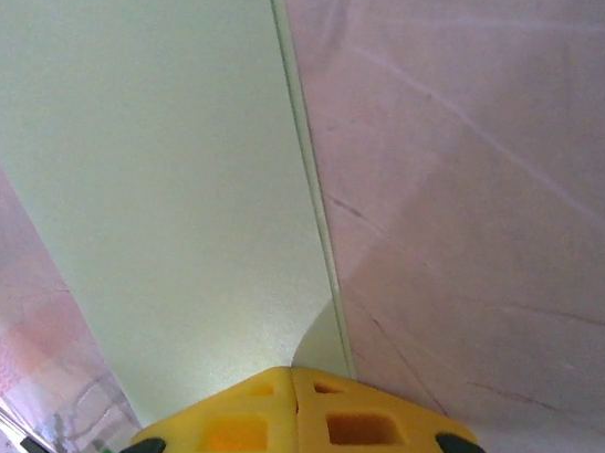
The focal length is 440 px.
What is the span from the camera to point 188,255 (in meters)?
0.090

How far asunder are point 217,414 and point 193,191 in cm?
3.8

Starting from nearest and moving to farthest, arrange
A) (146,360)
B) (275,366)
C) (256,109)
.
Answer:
(256,109) < (275,366) < (146,360)

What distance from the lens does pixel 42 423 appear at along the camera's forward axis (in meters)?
0.343

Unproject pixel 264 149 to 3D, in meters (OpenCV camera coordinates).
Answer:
(-0.006, -0.011, 0.065)

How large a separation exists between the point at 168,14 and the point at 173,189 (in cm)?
3.1

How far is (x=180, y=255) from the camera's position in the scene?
0.091 metres

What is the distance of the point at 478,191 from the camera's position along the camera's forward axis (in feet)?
0.163

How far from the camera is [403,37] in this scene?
44 millimetres

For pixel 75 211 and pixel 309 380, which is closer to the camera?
pixel 309 380

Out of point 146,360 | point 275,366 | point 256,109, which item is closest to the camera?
point 256,109

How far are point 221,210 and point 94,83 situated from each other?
0.033 metres

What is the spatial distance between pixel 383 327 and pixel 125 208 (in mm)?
60

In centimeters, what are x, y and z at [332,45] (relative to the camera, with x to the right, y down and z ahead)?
(0.3, -2.0, 4.7)

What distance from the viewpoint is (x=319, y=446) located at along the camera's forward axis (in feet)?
0.198

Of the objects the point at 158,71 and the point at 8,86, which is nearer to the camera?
the point at 158,71

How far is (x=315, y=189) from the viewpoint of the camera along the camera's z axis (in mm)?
63

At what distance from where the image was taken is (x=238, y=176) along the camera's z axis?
0.231ft

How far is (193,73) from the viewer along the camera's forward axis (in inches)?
2.55

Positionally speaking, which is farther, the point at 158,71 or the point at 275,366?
the point at 275,366

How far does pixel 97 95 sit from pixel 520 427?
0.090 m

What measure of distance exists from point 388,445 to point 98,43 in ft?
0.257

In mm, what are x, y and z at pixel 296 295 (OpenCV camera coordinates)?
(-1, 12, 78)
